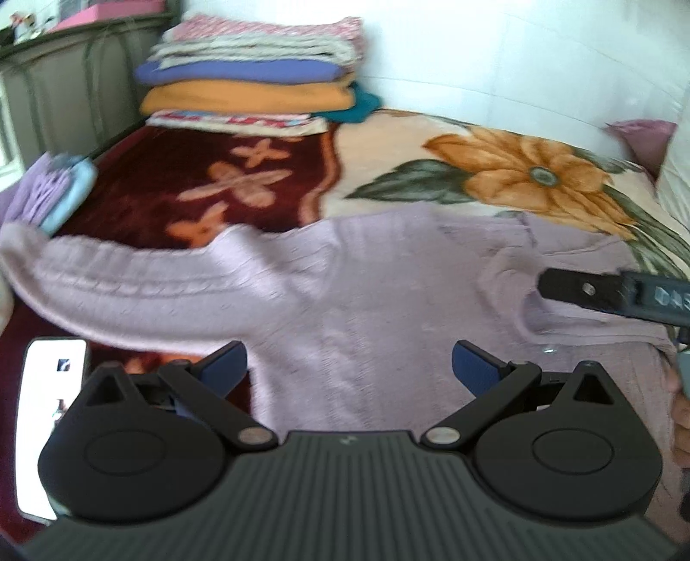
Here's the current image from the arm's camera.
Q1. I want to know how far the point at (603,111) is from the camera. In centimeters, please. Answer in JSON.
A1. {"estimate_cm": 68.9}

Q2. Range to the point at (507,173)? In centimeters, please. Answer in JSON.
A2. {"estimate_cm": 55.8}

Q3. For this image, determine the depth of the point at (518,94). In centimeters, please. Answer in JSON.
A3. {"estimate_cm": 72.1}

